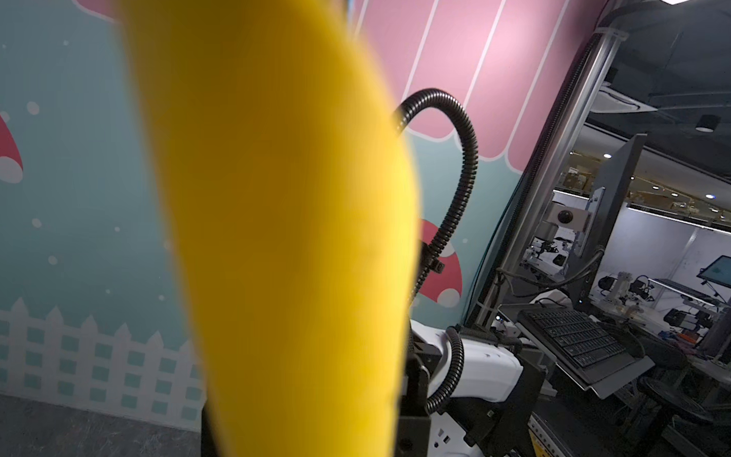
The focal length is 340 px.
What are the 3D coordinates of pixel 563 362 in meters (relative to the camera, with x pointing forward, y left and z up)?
(0.612, -0.325, -0.210)

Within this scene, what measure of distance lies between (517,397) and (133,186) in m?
0.634

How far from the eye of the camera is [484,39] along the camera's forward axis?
1.957 ft

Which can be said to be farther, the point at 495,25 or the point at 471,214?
the point at 471,214

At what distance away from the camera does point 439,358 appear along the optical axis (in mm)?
330

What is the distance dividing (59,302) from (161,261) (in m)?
0.204

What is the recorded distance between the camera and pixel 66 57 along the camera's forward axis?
1.562ft

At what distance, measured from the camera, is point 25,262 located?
0.530m

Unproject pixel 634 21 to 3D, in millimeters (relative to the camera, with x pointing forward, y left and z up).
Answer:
(594, -408, 296)

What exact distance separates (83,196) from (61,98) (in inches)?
5.66

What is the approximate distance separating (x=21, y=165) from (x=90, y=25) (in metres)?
0.237

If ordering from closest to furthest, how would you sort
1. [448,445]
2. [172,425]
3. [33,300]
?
[448,445] → [33,300] → [172,425]

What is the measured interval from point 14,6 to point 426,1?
0.609 m

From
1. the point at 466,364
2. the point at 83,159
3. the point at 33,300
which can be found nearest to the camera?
the point at 466,364

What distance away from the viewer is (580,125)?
0.643 metres

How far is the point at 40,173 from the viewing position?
1.652 ft

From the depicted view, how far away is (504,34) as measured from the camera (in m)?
0.602

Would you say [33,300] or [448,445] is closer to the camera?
[448,445]

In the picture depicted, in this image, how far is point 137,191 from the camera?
54.0 cm

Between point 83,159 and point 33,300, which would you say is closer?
point 83,159

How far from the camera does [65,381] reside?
1.952 feet

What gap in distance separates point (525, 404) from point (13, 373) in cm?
87.9

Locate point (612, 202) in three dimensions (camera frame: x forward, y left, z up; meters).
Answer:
(0.506, -0.326, 0.031)
